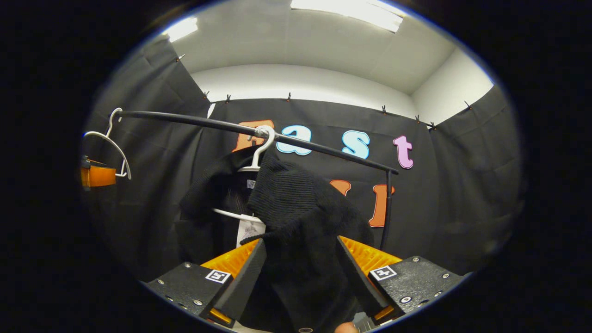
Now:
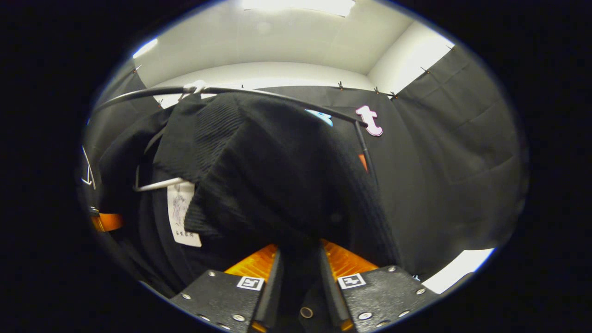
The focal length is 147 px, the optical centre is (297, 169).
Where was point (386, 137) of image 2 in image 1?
[415, 170]
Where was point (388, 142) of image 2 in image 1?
[416, 175]
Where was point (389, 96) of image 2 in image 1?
[428, 126]
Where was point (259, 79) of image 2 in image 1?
[306, 89]
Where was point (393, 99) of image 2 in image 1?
[432, 130]
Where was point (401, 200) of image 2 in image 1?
[410, 232]
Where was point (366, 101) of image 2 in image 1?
[406, 130]
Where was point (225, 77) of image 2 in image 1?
[271, 78]
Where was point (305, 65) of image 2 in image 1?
[352, 78]
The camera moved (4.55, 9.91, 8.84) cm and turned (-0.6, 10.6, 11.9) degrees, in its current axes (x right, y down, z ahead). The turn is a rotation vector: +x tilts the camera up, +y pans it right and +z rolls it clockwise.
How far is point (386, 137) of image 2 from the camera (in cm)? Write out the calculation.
Same point in image 1: (415, 170)
Lens distortion: too large to triangulate
Depth: about 88.9 cm
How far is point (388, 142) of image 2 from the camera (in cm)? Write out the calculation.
Same point in image 1: (416, 175)
Lens distortion: too large to triangulate
Depth: about 87.8 cm
